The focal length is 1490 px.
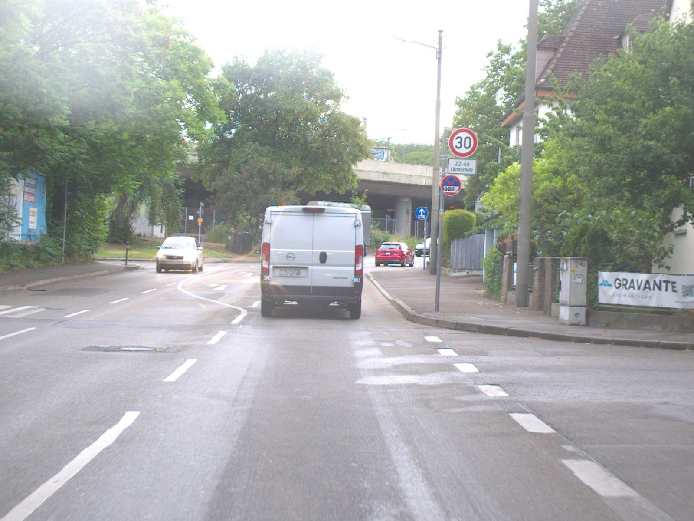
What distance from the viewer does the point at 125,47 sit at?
47062 mm

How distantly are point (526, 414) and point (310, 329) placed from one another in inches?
535

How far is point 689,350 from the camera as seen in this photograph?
2301cm

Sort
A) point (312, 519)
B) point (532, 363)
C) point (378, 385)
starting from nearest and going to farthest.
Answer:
point (312, 519) → point (378, 385) → point (532, 363)

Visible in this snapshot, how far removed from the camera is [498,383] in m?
17.1

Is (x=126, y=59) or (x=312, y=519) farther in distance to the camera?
(x=126, y=59)

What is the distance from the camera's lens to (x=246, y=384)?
16419 millimetres

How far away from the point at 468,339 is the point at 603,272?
11.8ft

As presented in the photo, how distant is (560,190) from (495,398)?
60.2 feet

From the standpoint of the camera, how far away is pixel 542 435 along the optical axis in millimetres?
12278

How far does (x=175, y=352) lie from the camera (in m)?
20.4

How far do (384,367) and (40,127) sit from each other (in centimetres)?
2464

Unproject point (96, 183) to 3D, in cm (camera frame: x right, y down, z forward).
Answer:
(-979, -299, 5802)

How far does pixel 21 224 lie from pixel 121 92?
510cm

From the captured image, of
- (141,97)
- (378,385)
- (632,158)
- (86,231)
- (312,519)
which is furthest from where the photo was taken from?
(86,231)

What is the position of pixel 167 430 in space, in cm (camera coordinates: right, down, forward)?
(-151, 141, 1244)

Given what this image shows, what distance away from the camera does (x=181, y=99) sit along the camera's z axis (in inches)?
2034

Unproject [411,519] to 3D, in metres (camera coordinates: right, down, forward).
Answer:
(0.37, 1.45, 8.43)

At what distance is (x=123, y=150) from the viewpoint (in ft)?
171

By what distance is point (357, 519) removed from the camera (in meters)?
8.35

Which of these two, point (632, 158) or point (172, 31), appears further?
point (172, 31)

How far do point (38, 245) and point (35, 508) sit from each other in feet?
136

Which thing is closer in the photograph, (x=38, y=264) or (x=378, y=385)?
(x=378, y=385)
